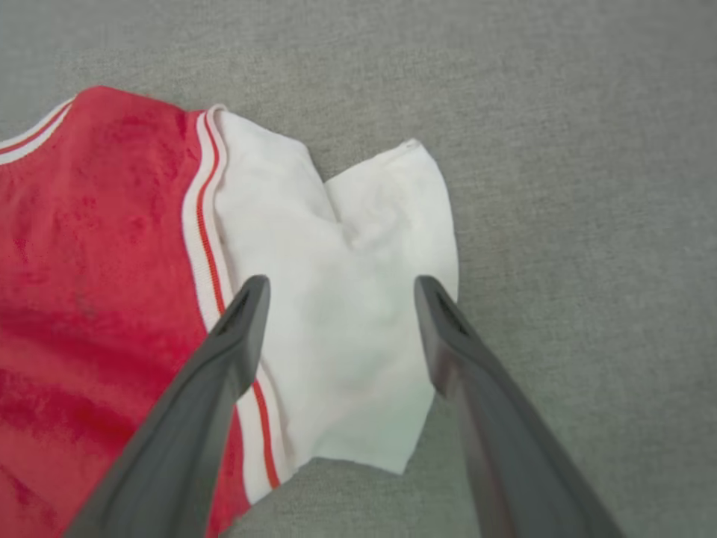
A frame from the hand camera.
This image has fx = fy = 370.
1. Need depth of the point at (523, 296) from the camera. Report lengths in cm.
14.3 cm
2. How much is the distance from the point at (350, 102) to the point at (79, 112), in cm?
12.4 cm
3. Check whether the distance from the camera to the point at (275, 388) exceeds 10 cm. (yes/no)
Yes
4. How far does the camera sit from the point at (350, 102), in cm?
16.5 cm
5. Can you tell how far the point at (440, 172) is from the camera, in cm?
15.3 cm
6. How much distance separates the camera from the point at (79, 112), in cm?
15.5 cm
